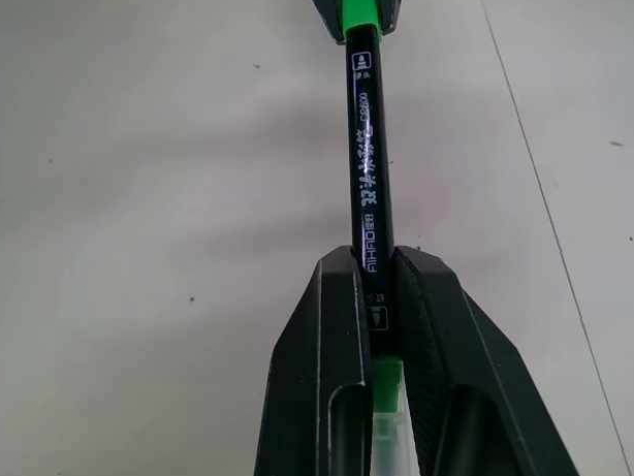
<question>Give me the range from the camera to the marker at column 370, row 194.
a) 9.4 centimeters b) 18.7 centimeters</question>
<answer>a</answer>
<question>Of the surface at column 493, row 106 and the cap at column 363, row 7, which sits deeper in the scene?
a) the surface at column 493, row 106 b) the cap at column 363, row 7</question>
<answer>a</answer>
<question>I need to know: is the surface at column 423, row 441 nearer the camera than the surface at column 350, row 100 is?
a) Yes b) No</question>
<answer>a</answer>
<question>How far are the marker at column 370, row 194 and the cap at column 363, row 7 from each other?
a) 12.0 centimeters b) 7.9 centimeters c) 5.2 centimeters d) 3.4 centimeters</question>
<answer>c</answer>
<question>Give the depth of the surface at column 498, row 370 relative to the camera.
a) 36.4 centimeters b) 6.1 centimeters c) 20.0 centimeters d) 11.0 centimeters</question>
<answer>b</answer>
<question>What depth does the camera see the surface at column 405, row 371 at?
a) 4.2 centimeters b) 15.0 centimeters c) 2.3 centimeters d) 8.0 centimeters</question>
<answer>d</answer>
<question>Say the depth of the surface at column 548, row 256.
a) 48.7 centimeters b) 23.3 centimeters</question>
<answer>b</answer>
